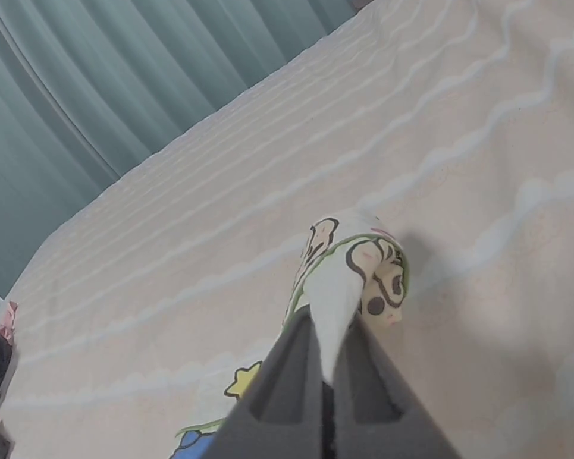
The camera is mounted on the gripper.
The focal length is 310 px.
From the camera, how far is the point at (449, 40)? Give it in metres. Roughly is fine. Tell me briefly. -> Roughly 0.26 m.
How far into the scene is the point at (517, 93), counting from the camera? Give it in metres. Roughly is fine. Tell me briefly. -> Close to 0.16 m.
From this vantage point, how far off is the point at (303, 54)? Give it in metres. Roughly is fine. Tell me briefly. -> 0.77 m or so.
What's the z-distance of the point at (102, 317) from the camera? Give it in metres. Roughly is fine. Tell me briefly. -> Estimated at 0.34 m.
What distance is there between the point at (303, 54) and the point at (517, 93)? Give it in metres. Roughly is fine. Tell me briefly. -> About 0.74 m.
How far apart, point to point, are the point at (455, 257) and the point at (193, 291)? Give it in metres. Roughly is fine. Tell me briefly. -> Around 0.21 m.
I want to know how far the point at (455, 257) is from the camera. Give it in metres. Roughly is fine. Tell me briefly. -> I'd estimate 0.14 m.
Say the depth of the point at (193, 291). Give it in metres. Roughly is fine. Tell me briefly. -> Roughly 0.27 m.
